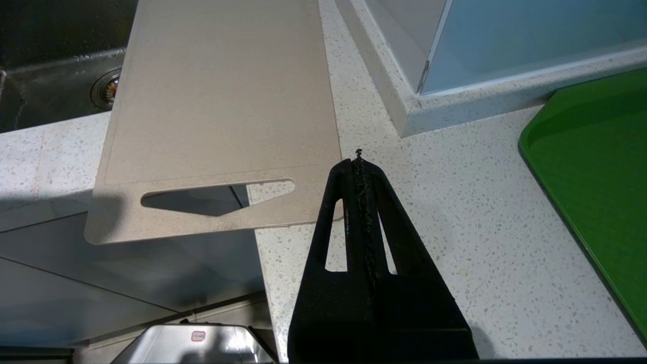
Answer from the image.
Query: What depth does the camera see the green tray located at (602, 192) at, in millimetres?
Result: 319
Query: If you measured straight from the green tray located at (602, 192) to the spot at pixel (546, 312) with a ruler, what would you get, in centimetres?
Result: 14.2
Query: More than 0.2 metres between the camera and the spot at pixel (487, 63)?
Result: yes
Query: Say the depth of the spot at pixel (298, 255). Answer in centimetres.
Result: 28.9
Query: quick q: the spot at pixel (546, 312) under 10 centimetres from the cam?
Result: no
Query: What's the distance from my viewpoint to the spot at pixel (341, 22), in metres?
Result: 0.422
